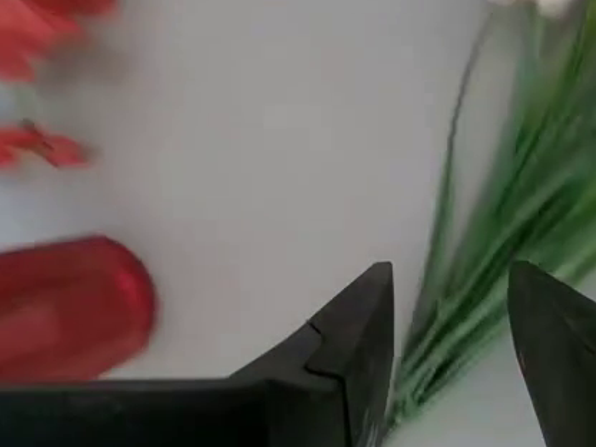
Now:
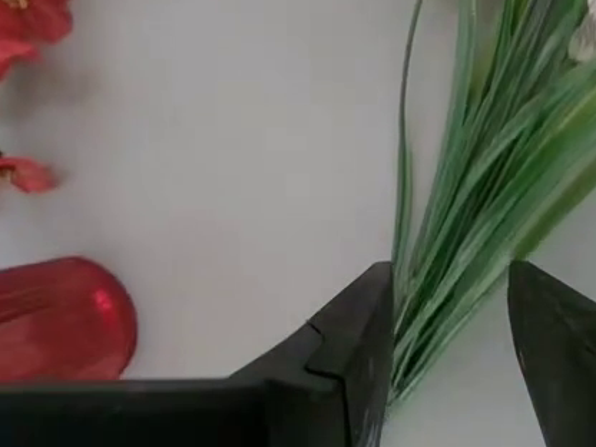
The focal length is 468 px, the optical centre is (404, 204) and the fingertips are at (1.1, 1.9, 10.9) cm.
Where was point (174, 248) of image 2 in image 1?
[200, 236]
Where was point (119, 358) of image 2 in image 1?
[136, 341]
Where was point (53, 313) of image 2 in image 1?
[72, 291]
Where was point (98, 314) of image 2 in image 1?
[117, 294]
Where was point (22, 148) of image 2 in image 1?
[53, 121]
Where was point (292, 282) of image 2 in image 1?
[318, 282]
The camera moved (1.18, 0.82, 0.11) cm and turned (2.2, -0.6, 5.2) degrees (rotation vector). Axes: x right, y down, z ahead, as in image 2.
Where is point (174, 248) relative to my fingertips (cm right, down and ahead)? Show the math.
Match in image 1: (200, 236)
Lens distortion: small
Without the rotation = (200, 236) rotated by (-2.2, 0.6, -5.2) degrees = (210, 272)
Shift in x = 210 − 174 = 36 px
Pixels from centre = 210 − 404 = -194 px
Depth = (focal length × move right − pixels from centre × move ahead) / shift = (468 × 1.18 − (-194) × 0.11) / 36 = (552.24 − (-21.34)) / 36 = 573.58 / 36 = 15.9 cm
Right of the camera = (x − centre x) × depth / focal length = (174 − 404) × 15.9 / 468 = -7.8 cm
Down from the camera = (y − centre y) × depth / focal length = (248 − 204) × 15.9 / 468 = 1.5 cm
From the fingertips = (right, down, depth) − fingertips = (-7.8, 1.5, 15.9) − (1.1, 1.9, 10.9) = (-8.9, -0.4, 5.0) cm
Between the fingers? no
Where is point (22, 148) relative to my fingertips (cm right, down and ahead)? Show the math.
Match in image 1: (53, 121)
Lens distortion: small
Without the rotation = (53, 121) rotated by (-2.2, 0.6, -5.2) degrees = (57, 171)
Shift in x = 57 − 22 = 35 px
Pixels from centre = 57 − 404 = -347 px
Depth = (focal length × move right − pixels from centre × move ahead) / shift = (468 × 1.18 − (-347) × 0.11) / 35 = (552.24 − (-38.17)) / 35 = 590.41 / 35 = 16.9 cm
Right of the camera ≈ -14.0 cm
Down from the camera ≈ -2.1 cm
From the fingertips = (right, down, depth) − fingertips = (-14.0, -2.1, 16.9) − (1.1, 1.9, 10.9) = (-15.1, -4.0, 6.0) cm
Between the fingers? no
